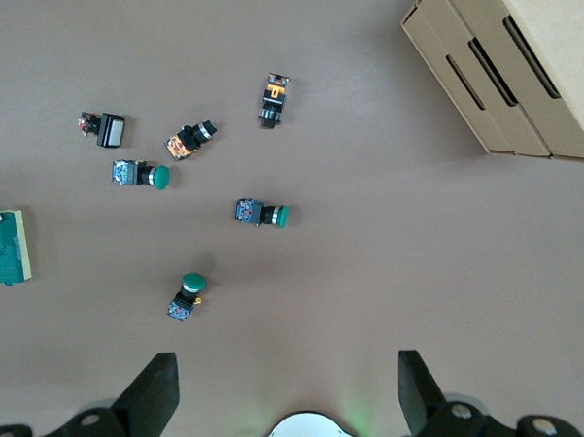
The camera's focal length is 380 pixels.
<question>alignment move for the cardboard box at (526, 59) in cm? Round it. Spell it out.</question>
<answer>Right: twenty-one centimetres, up: nineteen centimetres</answer>
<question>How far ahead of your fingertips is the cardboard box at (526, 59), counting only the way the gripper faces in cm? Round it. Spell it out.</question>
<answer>Twenty-one centimetres</answer>
